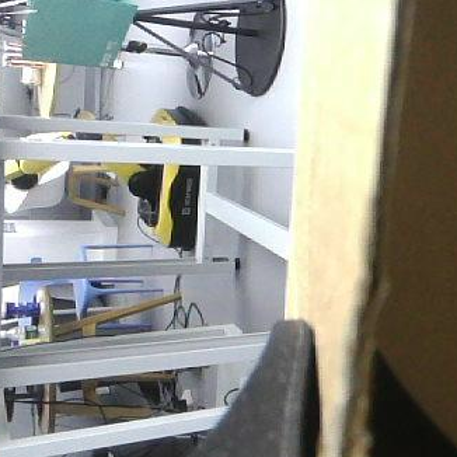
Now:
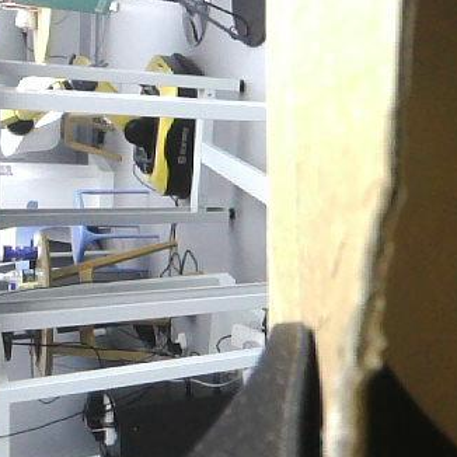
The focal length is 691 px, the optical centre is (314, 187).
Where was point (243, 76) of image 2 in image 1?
[247, 125]
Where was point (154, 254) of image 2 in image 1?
[158, 308]
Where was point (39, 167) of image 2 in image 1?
[43, 224]
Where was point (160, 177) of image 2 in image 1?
[164, 228]
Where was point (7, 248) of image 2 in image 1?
[10, 305]
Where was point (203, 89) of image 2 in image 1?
[208, 139]
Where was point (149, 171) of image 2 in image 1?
[153, 223]
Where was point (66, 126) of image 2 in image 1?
[70, 182]
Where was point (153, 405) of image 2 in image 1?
out of view
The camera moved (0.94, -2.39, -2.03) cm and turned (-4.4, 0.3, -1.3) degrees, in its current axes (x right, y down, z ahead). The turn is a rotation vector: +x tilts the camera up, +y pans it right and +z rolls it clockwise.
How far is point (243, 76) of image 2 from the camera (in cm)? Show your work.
Match in image 1: (247, 125)
Lens distortion: small
Without the rotation = (247, 125) rotated by (4.4, -0.3, 1.3) degrees = (245, 69)
Shift in y = 69 − 76 = -7 px, too small to triangulate
Estimated depth ≈ 277.7 cm
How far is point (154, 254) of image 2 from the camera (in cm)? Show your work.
Match in image 1: (158, 308)
Lens distortion: small
Without the rotation = (158, 308) rotated by (4.4, -0.3, 1.3) degrees = (154, 250)
Shift in y = 250 − 254 = -4 px, too small to triangulate
Estimated depth ≈ 359.8 cm
